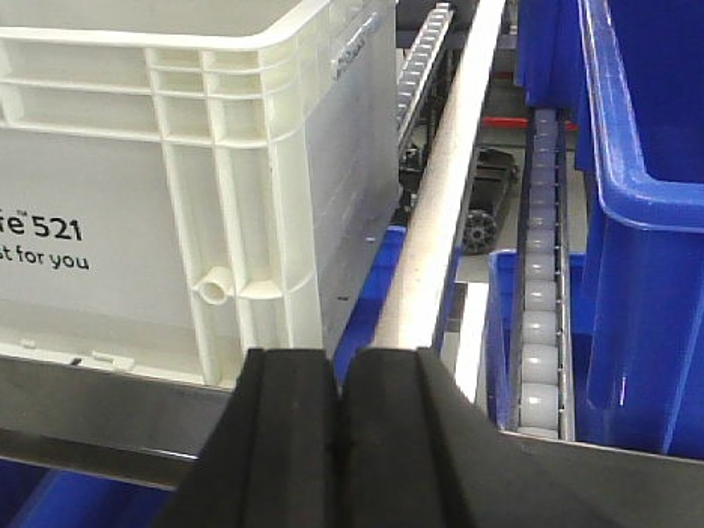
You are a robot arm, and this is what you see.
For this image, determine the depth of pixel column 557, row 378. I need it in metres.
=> 0.442 m
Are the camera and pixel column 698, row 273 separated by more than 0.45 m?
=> no
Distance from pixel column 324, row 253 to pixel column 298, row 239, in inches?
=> 2.6 in
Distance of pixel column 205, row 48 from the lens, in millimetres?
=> 320 mm
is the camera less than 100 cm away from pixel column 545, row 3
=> yes
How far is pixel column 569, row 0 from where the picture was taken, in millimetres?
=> 737 mm
